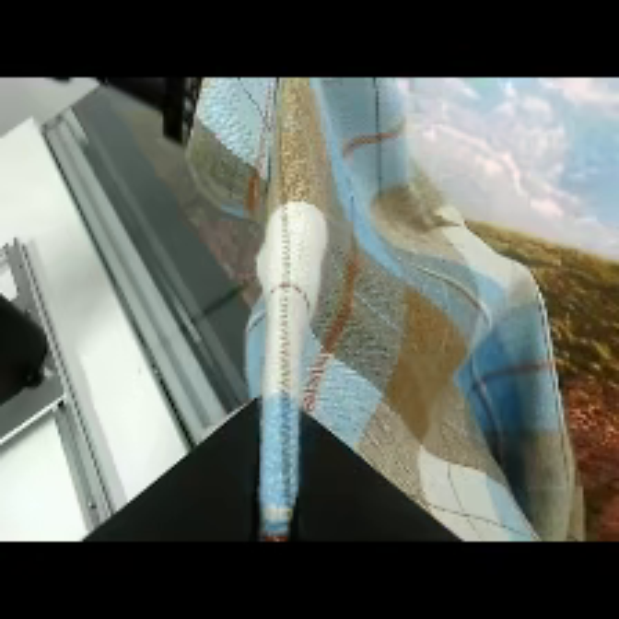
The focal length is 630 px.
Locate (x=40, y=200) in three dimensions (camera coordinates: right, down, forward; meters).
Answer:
(-0.325, -0.204, 0.903)

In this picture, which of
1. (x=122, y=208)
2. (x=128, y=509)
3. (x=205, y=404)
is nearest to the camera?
(x=128, y=509)

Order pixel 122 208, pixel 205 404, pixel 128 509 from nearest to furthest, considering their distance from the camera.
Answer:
pixel 128 509
pixel 205 404
pixel 122 208

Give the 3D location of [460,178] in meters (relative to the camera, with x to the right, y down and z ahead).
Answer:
(0.217, -0.188, 0.718)

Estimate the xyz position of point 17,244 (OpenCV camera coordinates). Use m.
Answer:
(-0.330, -0.131, 0.836)

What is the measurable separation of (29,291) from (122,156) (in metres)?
0.256

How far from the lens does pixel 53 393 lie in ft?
2.042

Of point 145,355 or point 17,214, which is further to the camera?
point 17,214

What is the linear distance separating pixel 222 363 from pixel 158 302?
5.11 inches

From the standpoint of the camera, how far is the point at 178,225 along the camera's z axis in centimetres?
73.9

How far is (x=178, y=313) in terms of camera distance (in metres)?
0.648

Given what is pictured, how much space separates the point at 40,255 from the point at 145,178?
16.9 cm

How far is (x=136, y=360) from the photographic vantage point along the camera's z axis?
24.76 inches

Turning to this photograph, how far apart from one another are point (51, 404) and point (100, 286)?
168 mm

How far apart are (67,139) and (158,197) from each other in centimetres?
29.7

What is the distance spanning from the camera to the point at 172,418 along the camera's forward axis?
56.5 centimetres

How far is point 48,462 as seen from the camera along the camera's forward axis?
0.591m

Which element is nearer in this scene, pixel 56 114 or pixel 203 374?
pixel 203 374

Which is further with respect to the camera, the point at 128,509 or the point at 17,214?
the point at 17,214

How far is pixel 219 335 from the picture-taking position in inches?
23.83

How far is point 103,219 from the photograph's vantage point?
0.811 metres

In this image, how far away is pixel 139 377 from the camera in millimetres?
612

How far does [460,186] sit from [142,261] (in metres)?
0.369
